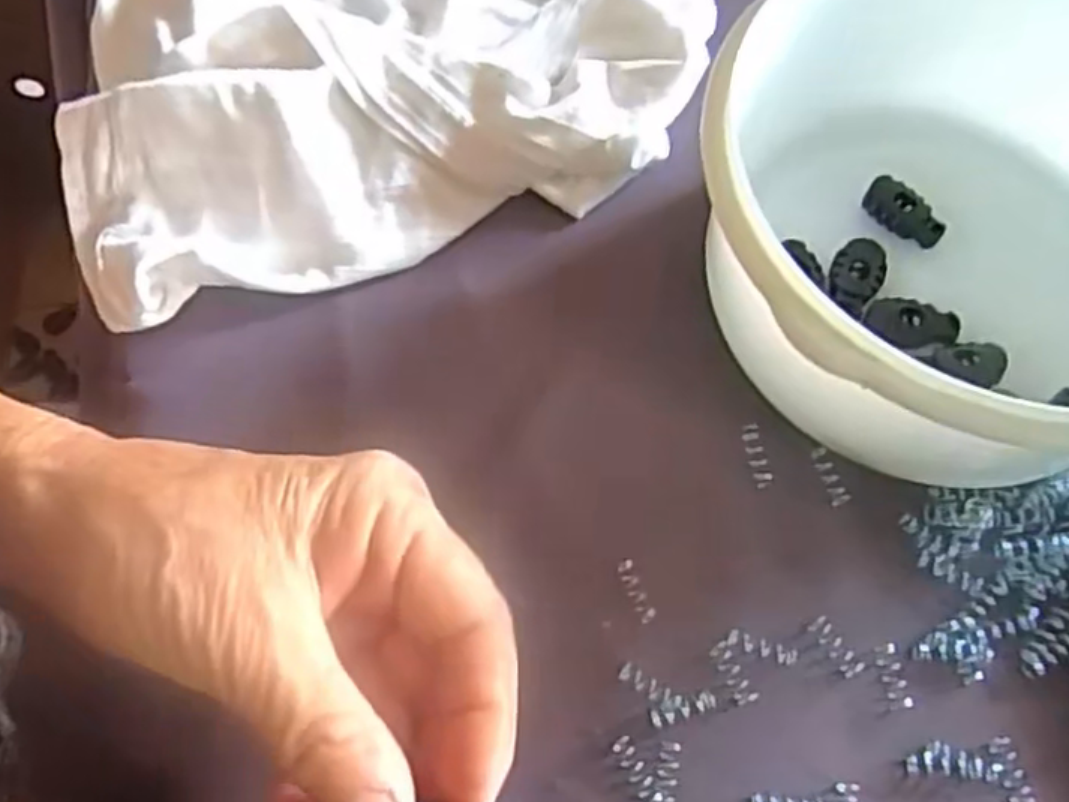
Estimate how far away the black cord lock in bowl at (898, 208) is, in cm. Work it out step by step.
Edges: (867, 188), (941, 239)
Physical span ~ 3.0 cm
Span in the image = sqrt((941 - 867)**2 + (239 - 188)**2) = 90 px
Focal length ~ 950 px
Depth = focal length * physical span / span in the image = 950 * 3.0 / 90 = 31.7 cm
